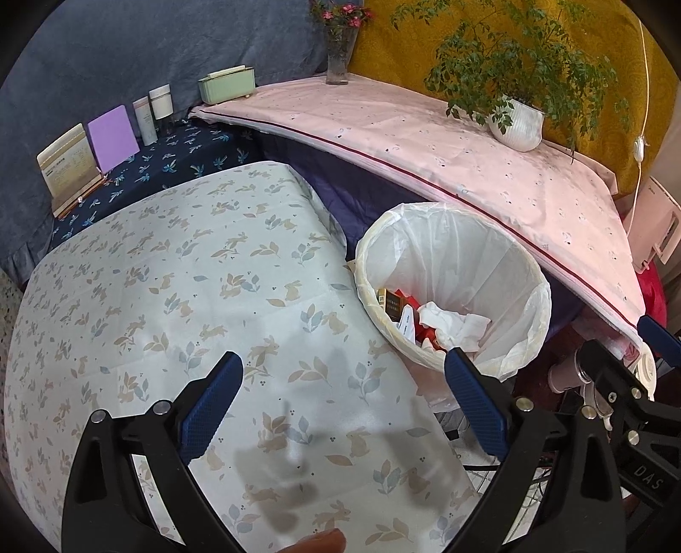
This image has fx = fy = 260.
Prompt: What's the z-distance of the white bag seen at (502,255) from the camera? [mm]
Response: approximately 328 mm

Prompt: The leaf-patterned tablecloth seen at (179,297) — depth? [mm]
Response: approximately 250 mm

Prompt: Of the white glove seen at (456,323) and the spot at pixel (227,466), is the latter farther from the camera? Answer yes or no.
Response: no

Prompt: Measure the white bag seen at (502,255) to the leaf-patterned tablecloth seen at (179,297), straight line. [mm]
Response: approximately 425 mm

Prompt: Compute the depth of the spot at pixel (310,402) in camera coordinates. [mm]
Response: approximately 192 mm

